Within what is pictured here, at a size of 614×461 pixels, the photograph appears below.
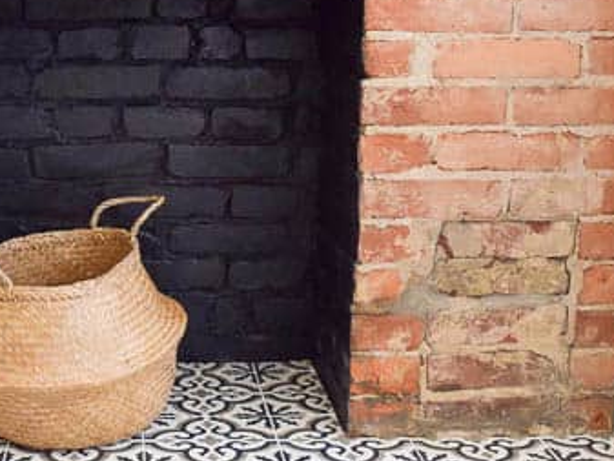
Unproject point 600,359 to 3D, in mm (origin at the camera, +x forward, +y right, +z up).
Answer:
(2469, 588, -261)

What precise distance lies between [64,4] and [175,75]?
1.00 ft

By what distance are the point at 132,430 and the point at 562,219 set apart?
95 cm

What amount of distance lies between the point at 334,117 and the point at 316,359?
23.8 inches

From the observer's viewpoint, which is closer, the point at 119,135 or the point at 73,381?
the point at 73,381

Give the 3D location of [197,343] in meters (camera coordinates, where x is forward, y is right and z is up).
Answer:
(2.84, -0.26, -0.27)

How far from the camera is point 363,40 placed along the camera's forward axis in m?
2.28

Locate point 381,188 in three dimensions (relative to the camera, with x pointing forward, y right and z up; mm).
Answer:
(2328, 144, 82)

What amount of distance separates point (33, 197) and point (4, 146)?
0.14 m

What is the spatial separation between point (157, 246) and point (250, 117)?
38cm

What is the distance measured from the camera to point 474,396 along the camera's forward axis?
244cm

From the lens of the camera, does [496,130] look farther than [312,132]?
No

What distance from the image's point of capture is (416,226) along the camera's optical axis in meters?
2.36

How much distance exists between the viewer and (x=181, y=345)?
2829mm

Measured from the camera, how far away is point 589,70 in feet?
7.73

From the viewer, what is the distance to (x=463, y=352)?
242cm

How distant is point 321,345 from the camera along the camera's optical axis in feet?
9.11

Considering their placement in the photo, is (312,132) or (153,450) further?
(312,132)

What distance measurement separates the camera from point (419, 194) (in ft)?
7.69

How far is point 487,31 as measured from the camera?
2.31 metres

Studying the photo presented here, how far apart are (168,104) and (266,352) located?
649 millimetres
